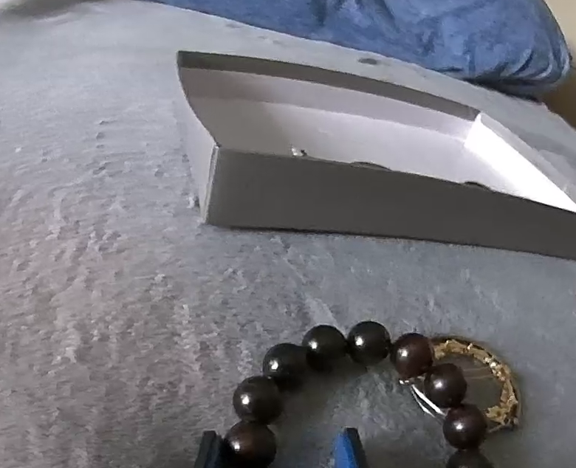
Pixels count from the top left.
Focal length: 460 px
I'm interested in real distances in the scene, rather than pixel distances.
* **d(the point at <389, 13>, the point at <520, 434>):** 105.2 cm.
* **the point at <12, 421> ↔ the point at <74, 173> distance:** 14.1 cm.
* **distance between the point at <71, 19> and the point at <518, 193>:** 61.3 cm.
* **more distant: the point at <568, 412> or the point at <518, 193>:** The point at <518, 193>.
